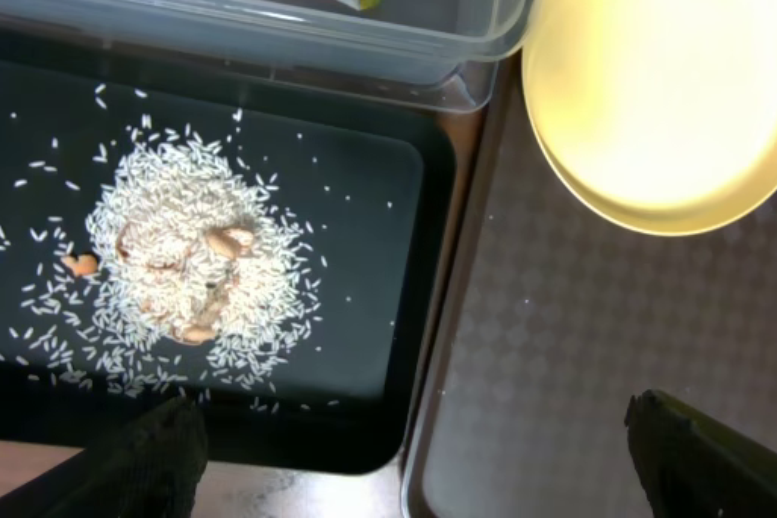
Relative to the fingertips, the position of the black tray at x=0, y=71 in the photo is higher.
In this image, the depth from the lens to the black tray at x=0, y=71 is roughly 25 centimetres.
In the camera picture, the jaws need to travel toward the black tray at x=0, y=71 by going up.
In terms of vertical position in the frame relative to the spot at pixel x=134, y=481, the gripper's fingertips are further up.
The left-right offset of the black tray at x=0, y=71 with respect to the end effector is 21 centimetres left.
